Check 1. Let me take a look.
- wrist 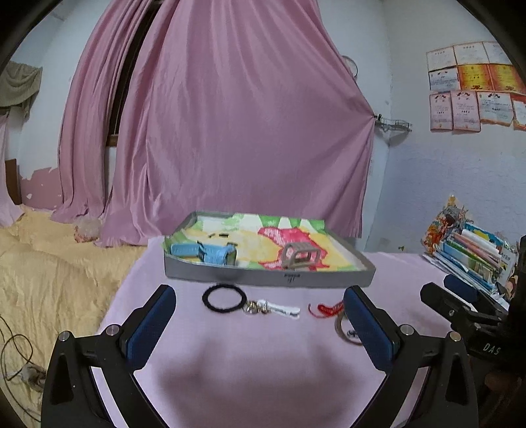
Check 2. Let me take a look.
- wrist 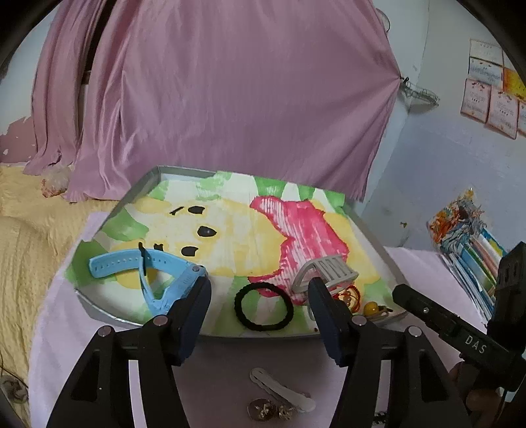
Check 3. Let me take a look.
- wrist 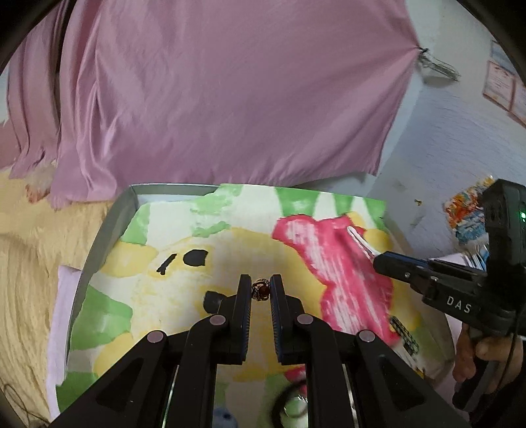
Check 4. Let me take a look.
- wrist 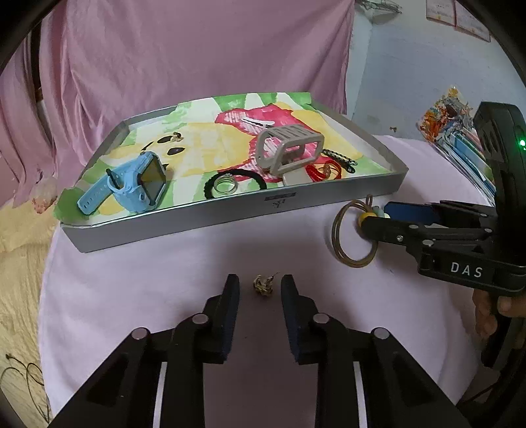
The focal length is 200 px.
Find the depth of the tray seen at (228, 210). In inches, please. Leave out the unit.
5.5

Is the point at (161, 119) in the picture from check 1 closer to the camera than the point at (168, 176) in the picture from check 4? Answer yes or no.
No.

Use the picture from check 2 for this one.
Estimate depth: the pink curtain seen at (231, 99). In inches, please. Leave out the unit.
28.6

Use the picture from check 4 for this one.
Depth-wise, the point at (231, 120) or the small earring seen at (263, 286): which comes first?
small earring seen at (263, 286)

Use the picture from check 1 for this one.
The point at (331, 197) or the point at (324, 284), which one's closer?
point at (324, 284)

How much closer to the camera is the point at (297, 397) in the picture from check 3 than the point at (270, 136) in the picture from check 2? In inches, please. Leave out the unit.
29.7

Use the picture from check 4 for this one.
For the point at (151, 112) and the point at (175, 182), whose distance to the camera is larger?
point at (151, 112)

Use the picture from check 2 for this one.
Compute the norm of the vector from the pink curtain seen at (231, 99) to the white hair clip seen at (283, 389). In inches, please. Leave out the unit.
36.1

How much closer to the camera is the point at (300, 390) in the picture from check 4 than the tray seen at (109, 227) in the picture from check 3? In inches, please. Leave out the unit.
2.3

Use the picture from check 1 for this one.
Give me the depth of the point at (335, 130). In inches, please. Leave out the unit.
42.3

